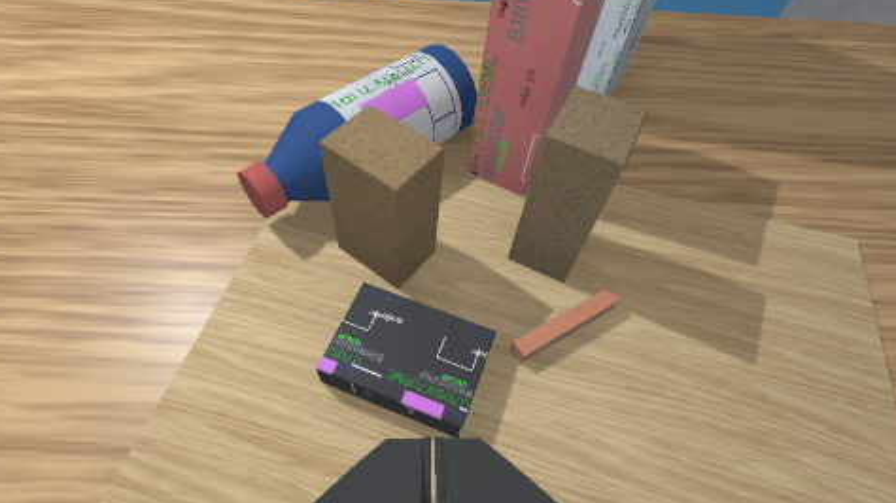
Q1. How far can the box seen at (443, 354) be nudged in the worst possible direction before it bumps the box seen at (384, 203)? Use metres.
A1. about 0.013 m

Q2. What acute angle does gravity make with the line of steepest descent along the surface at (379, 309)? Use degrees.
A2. about 90°

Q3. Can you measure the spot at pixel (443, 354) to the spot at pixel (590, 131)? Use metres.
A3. about 0.126 m

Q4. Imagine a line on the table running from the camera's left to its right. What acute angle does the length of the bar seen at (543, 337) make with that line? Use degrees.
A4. about 32°

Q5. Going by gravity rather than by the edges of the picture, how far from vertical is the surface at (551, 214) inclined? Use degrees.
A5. about 0°

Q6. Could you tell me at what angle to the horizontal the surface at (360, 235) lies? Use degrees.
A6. about 90°

